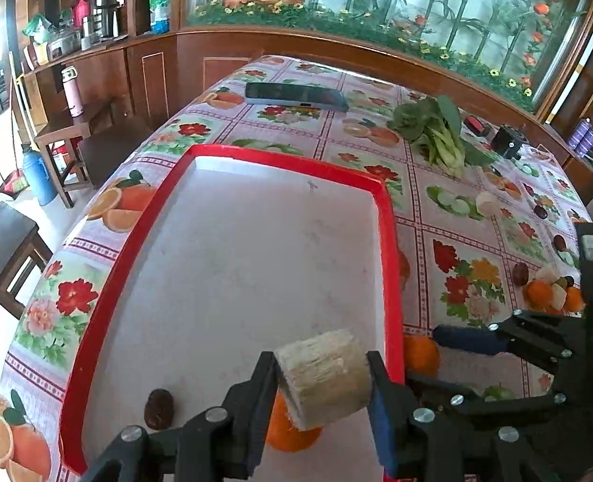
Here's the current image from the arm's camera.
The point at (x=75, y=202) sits 125.3 cm from the camera.
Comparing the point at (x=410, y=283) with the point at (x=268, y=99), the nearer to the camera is the point at (x=410, y=283).
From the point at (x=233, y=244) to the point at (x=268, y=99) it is 28.3 cm.
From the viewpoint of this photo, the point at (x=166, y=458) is 5.8 cm away.
